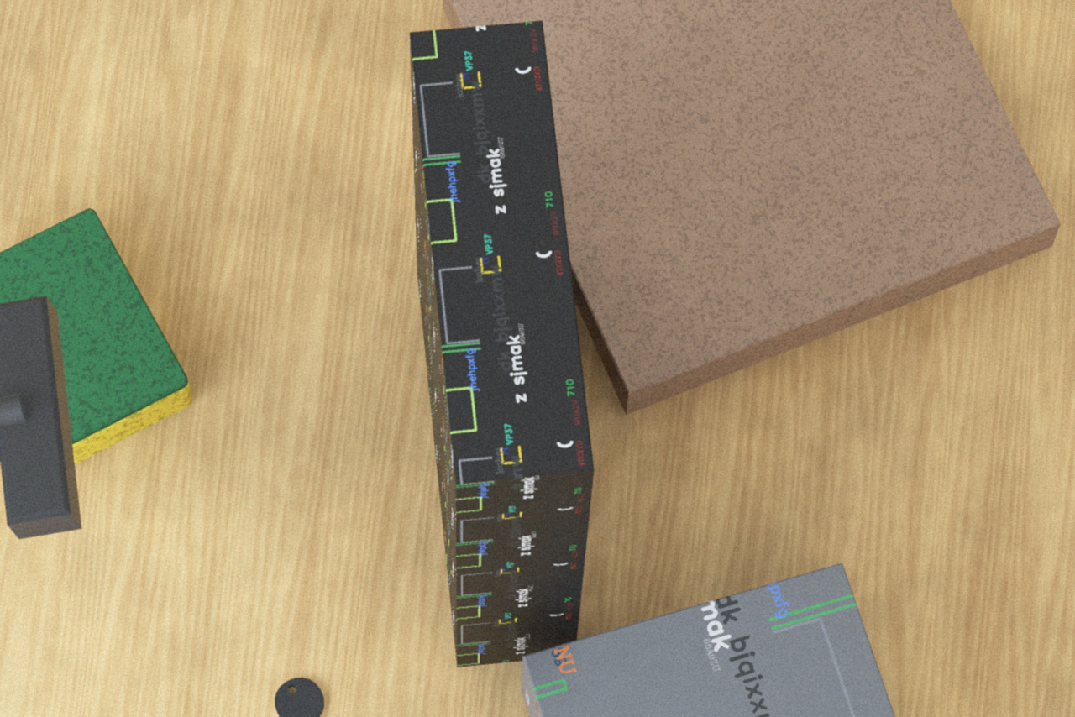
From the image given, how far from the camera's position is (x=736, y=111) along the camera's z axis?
1947mm

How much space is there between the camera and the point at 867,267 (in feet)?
6.305

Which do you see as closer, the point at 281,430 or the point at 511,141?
the point at 511,141

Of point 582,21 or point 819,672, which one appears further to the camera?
point 582,21

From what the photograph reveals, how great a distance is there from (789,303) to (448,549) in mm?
211

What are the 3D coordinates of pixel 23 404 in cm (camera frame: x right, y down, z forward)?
(-19.8, 1.8, 154.1)

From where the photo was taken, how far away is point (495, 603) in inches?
70.35

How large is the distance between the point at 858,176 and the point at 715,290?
0.092m

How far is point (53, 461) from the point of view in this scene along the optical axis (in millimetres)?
1534

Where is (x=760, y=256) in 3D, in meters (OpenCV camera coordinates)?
(0.107, -0.049, 1.923)

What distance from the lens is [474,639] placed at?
1.842m

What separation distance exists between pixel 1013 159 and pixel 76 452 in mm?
475

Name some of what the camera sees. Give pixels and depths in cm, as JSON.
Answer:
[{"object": "box", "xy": [500, 339], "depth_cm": 163.0}]

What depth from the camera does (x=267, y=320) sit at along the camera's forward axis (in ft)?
6.374

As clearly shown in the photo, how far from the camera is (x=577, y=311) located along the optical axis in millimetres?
1947

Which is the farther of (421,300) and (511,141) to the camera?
(421,300)

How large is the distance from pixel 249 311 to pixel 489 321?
0.334m

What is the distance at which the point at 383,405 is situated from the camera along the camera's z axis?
1.929m
